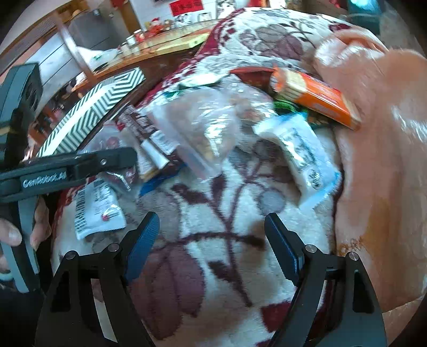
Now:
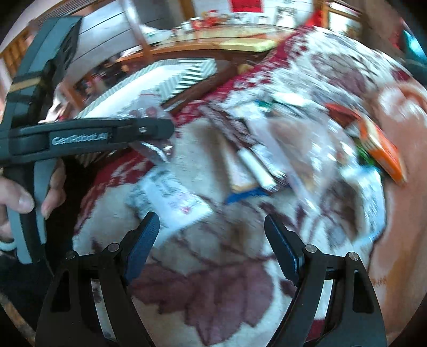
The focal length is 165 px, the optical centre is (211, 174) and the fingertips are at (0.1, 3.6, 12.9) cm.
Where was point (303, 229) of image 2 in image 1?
[221, 202]
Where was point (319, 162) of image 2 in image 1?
[214, 126]
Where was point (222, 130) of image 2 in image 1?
[130, 129]
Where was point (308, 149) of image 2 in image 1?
[197, 117]
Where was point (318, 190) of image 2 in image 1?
[220, 156]
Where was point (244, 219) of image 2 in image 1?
[160, 205]
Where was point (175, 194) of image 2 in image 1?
[100, 197]
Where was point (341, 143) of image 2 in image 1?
[249, 101]
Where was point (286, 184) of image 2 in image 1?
[177, 159]
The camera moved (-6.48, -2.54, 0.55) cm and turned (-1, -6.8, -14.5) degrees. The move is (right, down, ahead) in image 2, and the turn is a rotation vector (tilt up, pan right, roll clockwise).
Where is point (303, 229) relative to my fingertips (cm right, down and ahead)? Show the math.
Match in image 1: (221, 202)
Lens distortion: too large to triangulate
Estimated depth ~ 12.8 cm
Right of the camera ~ 8.4 cm
Down from the camera ~ 5.0 cm
From the fingertips = (right, down, depth) - fingertips = (8.4, 5.0, 12.8) - (0.1, 3.6, 12.9) = (8.3, 1.4, -0.1) cm
Between the fingers? no
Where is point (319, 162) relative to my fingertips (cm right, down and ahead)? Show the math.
Match in image 1: (214, 126)
Lens distortion: too large to triangulate
Estimated depth ~ 11.2 cm
Right of the camera ~ 8.7 cm
Down from the camera ~ -1.0 cm
From the fingertips = (right, down, depth) - fingertips = (8.7, -1.0, 11.2) - (0.1, 3.6, 12.9) = (8.6, -4.6, -1.7) cm
Between the fingers? no
